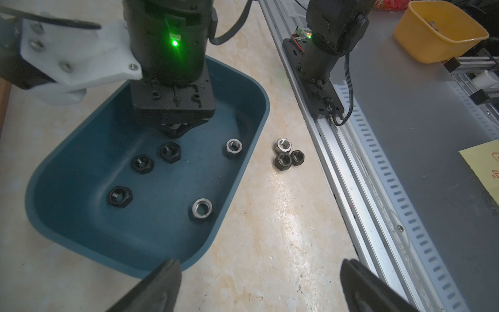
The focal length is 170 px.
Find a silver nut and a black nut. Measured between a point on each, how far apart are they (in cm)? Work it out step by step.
Silver nut: at (283, 144), depth ≈ 28.5 cm
Black nut: at (120, 197), depth ≈ 20.7 cm
Gap in the image plane ≈ 21.7 cm
Depth gap = 28.5 - 20.7 = 7.8 cm
Straight-line distance = √(gap in the image plane² + depth gap²) = √(21.7² + 7.8²) = 23.1 cm
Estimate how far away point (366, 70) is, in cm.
41.6
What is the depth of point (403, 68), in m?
0.454
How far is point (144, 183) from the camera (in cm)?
22.0
